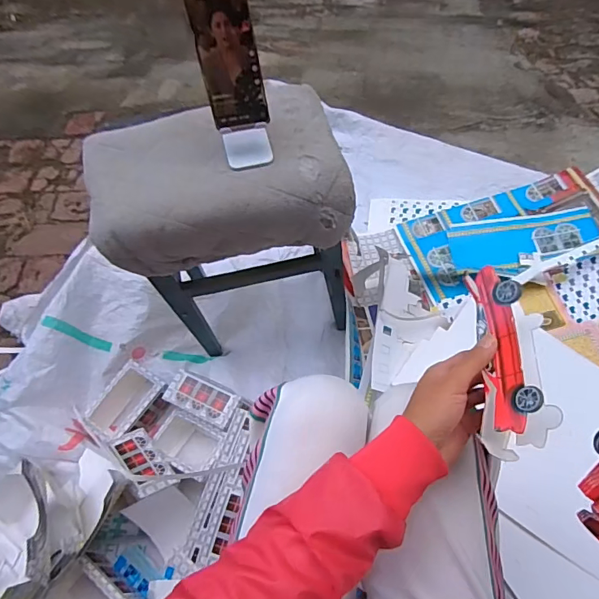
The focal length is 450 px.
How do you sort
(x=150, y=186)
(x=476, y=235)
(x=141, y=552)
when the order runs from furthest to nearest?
1. (x=476, y=235)
2. (x=141, y=552)
3. (x=150, y=186)

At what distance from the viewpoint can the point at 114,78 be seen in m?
1.63

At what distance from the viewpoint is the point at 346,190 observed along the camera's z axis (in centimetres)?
69.2

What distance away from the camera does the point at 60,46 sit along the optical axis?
1.80 m

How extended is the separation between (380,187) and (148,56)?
1026 millimetres

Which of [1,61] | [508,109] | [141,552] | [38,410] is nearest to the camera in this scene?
[141,552]

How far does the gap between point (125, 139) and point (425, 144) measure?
0.82 meters

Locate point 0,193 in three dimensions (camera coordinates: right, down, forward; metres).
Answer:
(-0.792, -0.267, 1.387)

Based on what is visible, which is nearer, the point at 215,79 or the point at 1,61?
the point at 215,79

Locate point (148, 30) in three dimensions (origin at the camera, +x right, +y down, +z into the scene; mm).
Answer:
(-512, -929, 1852)

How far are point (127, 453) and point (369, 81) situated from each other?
1267 mm

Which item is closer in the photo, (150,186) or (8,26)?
(150,186)

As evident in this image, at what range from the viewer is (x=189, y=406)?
892mm

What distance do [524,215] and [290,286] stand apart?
1.946ft

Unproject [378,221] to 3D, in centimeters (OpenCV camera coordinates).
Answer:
(20.6, -19.0, 116.1)

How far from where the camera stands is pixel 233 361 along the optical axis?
1.04 metres

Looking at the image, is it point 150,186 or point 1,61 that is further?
point 1,61

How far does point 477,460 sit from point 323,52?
1559mm

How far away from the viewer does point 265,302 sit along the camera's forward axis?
3.570 ft

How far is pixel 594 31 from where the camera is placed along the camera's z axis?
1.58m

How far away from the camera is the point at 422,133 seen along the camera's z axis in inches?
52.02

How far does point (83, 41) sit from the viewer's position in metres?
1.82

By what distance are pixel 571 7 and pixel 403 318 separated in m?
1.57
